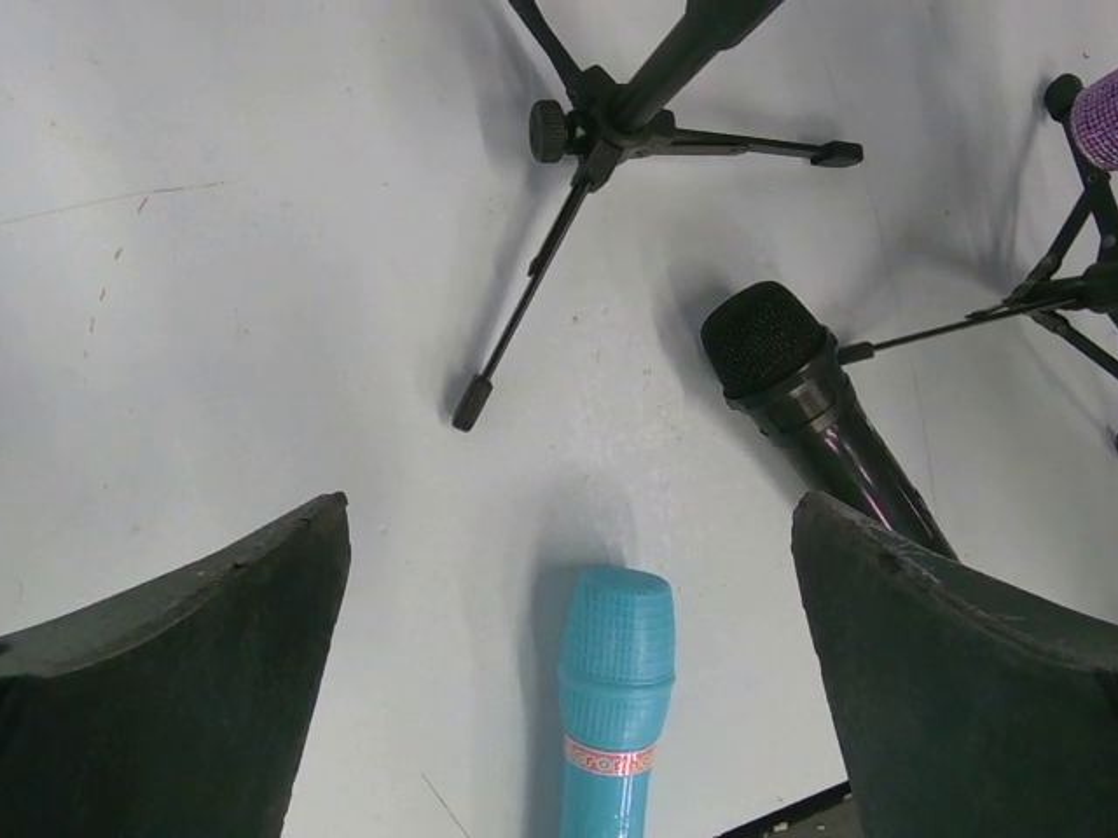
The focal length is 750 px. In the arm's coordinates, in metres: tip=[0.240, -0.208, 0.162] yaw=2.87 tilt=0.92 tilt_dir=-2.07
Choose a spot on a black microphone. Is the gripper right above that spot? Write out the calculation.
Black microphone: pixel (771, 348)
Where the gripper would land: (465, 473)
Error right in the image ≈ 0.111 m
Error up in the image ≈ 0.049 m
Image right, in the arm's axes = (cos(yaw), sin(yaw)) = (cos(2.87), sin(2.87)) = (-0.963, 0.268)
Image up, in the arm's axes = (-sin(yaw), cos(yaw)) = (-0.268, -0.963)
Move = error right * image right + error up * image up = 0.111 * (-0.963, 0.268) + 0.049 * (-0.268, -0.963) = (-0.120, -0.017) m
Target = tip + move = (0.240, -0.208) + (-0.120, -0.017) = (0.120, -0.225) m
Length of the move = sqrt((-0.120)^2 + (-0.017)^2) = 0.121 m
Lined up (within 0.02 m)? 0.121 >= 0.02, so no
